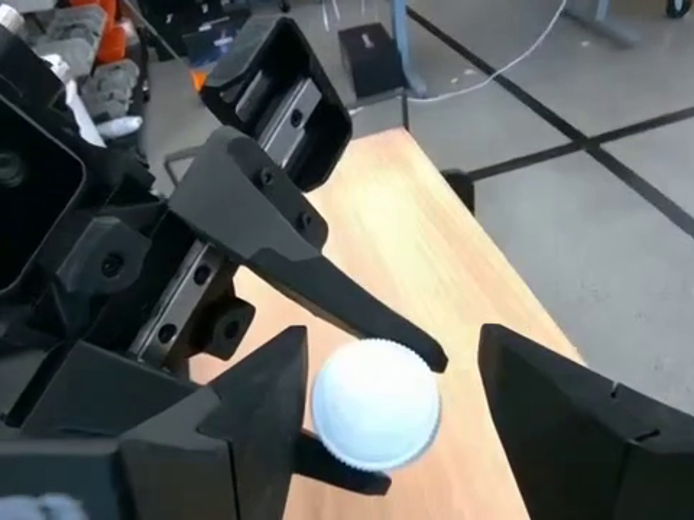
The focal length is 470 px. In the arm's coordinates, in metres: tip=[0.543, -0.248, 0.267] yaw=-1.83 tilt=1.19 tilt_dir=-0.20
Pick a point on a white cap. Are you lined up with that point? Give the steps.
White cap: at (375, 405)
Going straight down, the gripper lands at: (392, 341)
Error right in the image ≈ -0.004 m
Error up in the image ≈ -0.017 m
Image right, in the arm's axes = (cos(yaw), sin(yaw)) = (cos(-1.83), sin(-1.83)) = (-0.256, -0.967)
Image up, in the arm's axes = (-sin(yaw), cos(yaw)) = (0.967, -0.256)
Move = error right × image right + error up × image up = -0.004 × (-0.256, -0.967) + (-0.017) × (0.967, -0.256) = (-0.015, 0.008) m
New position = tip + move = (0.543, -0.248) + (-0.015, 0.008) = (0.528, -0.240) m
Length of the move = √((-0.015)² + 0.008²) = 0.017 m
Lined up (within 0.02 m)? 0.017 < 0.02, so yes
